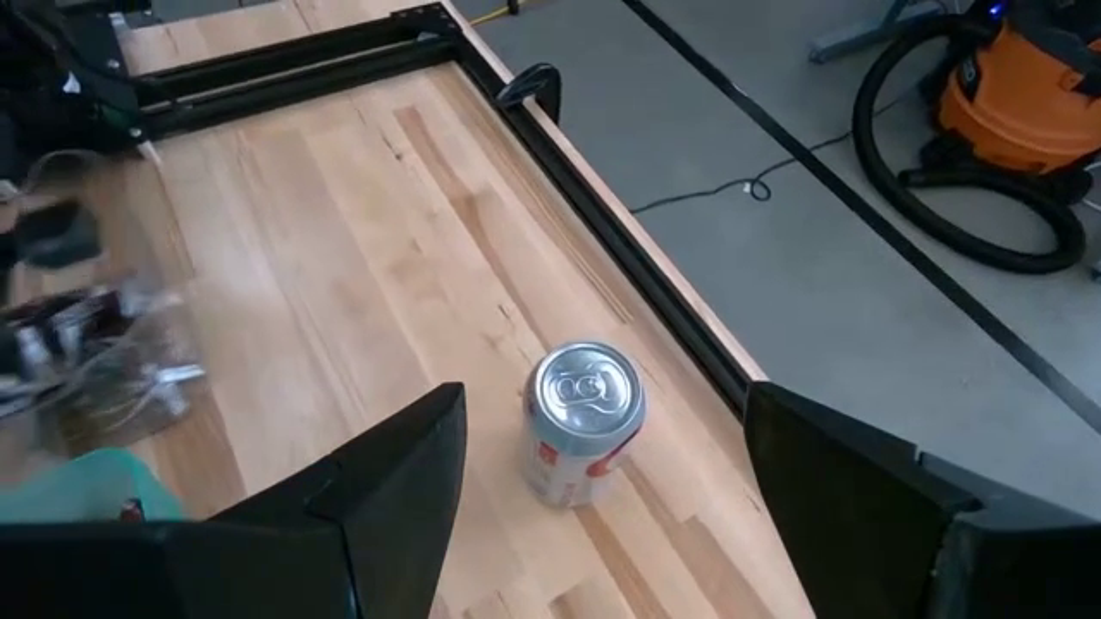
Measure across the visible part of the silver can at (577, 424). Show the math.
Real span ≈ 5.8 cm
Endpoints: (527, 424), (642, 424)
Span in the image = 642 - 527 = 115 px
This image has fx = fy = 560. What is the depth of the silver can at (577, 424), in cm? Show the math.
Depth = focal length × real span / span in the image = 560 × 5.8 / 115 = 28.2 cm
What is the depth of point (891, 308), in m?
1.569
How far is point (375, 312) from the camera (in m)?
0.438
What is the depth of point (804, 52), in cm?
219.8
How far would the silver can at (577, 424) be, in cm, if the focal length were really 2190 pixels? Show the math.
Depth = focal length × real span / span in the image = 2190 × 5.8 / 115 = 110.5 cm
